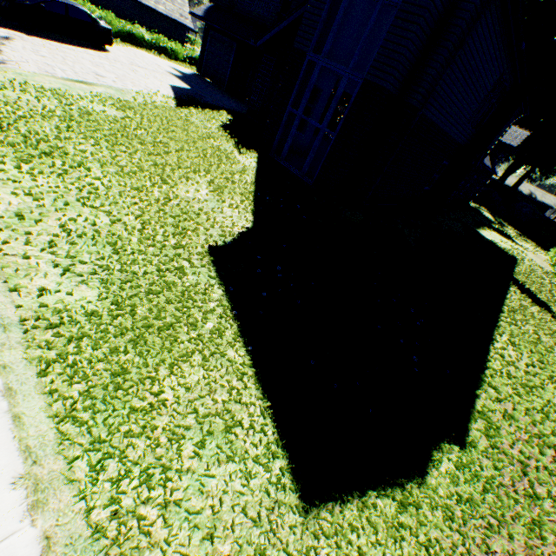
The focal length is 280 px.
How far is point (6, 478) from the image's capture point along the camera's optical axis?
246 cm

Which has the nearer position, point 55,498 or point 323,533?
point 55,498

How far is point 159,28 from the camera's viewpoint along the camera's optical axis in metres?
28.7

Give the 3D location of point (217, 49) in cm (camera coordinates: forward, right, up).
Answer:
(2084, -453, 1710)

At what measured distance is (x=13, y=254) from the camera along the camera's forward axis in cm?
430

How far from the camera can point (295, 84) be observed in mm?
10102

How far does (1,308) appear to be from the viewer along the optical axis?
3.53 meters

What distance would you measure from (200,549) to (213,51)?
27.5 meters

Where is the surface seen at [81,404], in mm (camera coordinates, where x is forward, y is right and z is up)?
(3182, -2252, -1447)

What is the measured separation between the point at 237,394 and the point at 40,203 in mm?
5303

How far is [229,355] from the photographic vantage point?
4.38 metres

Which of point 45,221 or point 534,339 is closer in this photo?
point 45,221

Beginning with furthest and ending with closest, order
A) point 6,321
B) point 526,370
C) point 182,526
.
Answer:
point 526,370 > point 6,321 > point 182,526

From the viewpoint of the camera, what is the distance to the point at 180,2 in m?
29.8

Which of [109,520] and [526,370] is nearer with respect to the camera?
[109,520]

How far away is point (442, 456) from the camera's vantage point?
4168mm

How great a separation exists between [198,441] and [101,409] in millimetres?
1176

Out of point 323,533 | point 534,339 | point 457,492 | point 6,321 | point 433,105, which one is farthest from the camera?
point 433,105

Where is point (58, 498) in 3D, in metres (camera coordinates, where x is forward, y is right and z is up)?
(2.49, -1.96, -1.97)

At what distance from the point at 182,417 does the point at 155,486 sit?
70 centimetres

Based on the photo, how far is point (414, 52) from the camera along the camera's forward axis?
7980 mm

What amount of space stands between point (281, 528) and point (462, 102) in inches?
576

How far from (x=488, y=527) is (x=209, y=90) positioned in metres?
22.4
